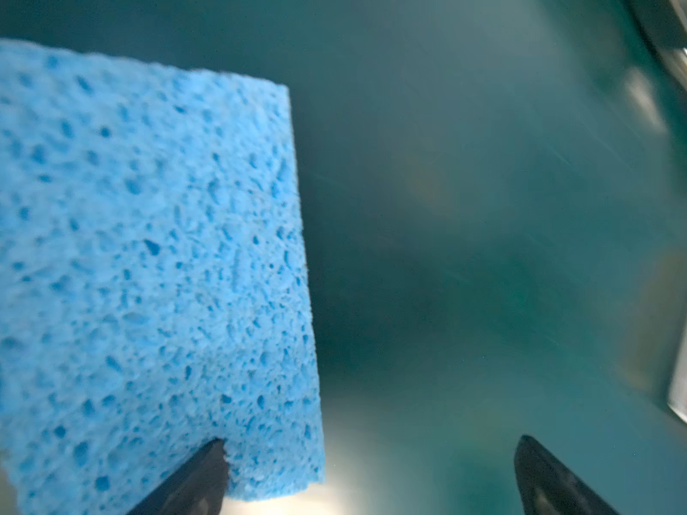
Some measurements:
Describe the move, relative to the hand, that would put the fingertips at the blue sponge at (141, 338).
A) 2.2 inches left, then 1.7 inches down, then 0.1 inches back
B) 2.2 inches left, then 1.7 inches up, then 0.1 inches back
C) 2.2 inches right, then 1.7 inches down, then 0.1 inches back
D) 2.2 inches right, then 1.7 inches up, then 0.1 inches back
B
